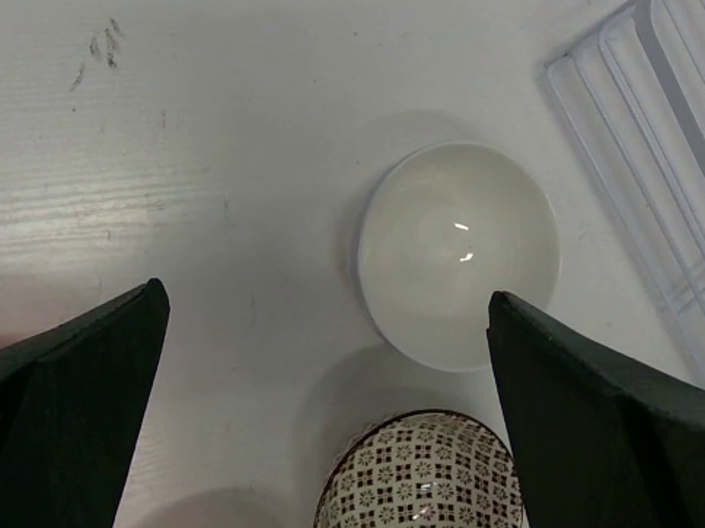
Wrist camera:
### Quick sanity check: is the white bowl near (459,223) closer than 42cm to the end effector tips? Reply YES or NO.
YES

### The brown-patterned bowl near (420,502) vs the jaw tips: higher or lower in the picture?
lower

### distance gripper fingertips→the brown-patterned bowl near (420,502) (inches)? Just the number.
8.4

